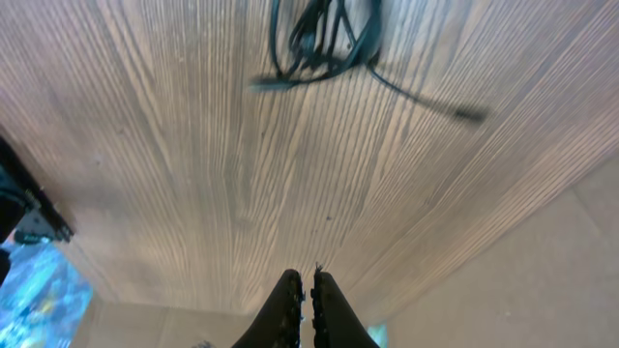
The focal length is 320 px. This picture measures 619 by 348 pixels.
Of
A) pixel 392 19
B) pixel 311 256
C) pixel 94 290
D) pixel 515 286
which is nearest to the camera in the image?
pixel 392 19

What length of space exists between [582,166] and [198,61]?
0.476m

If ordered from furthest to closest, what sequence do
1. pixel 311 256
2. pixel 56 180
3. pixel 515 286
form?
pixel 311 256 > pixel 515 286 > pixel 56 180

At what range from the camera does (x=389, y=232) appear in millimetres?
537

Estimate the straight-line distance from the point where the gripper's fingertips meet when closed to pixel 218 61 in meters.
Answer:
0.267

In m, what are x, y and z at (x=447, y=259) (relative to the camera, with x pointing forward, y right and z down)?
(0.609, 0.266, 0.165)

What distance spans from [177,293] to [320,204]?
54.5 centimetres

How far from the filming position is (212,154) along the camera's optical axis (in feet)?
1.320

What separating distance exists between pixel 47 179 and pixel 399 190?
51.2 centimetres

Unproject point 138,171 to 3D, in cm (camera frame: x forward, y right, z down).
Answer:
(43.4, -23.9, -0.4)

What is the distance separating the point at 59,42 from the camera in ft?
0.960

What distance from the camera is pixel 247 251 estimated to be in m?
0.608

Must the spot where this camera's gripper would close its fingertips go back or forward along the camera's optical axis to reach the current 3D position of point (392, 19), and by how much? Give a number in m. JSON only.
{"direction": "forward", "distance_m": 0.173}

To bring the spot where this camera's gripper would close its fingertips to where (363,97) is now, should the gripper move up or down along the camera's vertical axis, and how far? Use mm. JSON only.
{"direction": "up", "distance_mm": 115}

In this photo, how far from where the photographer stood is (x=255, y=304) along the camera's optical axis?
84.8 centimetres

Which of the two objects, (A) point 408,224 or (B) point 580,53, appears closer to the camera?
(B) point 580,53

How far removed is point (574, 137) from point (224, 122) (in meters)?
0.407

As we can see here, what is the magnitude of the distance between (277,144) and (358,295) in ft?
1.732

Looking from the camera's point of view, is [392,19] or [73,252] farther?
[73,252]

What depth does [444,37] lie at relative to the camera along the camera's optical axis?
0.912ft

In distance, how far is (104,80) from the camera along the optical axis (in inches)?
12.73

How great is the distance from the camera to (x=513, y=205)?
46.6 centimetres

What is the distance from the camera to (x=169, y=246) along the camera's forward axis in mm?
604

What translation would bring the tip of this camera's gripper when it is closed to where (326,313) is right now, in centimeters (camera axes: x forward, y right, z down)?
(-2.8, 0.4, -0.4)

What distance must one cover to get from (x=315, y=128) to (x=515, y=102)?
0.215 metres

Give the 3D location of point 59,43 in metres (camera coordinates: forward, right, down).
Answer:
(0.294, -0.238, -0.124)
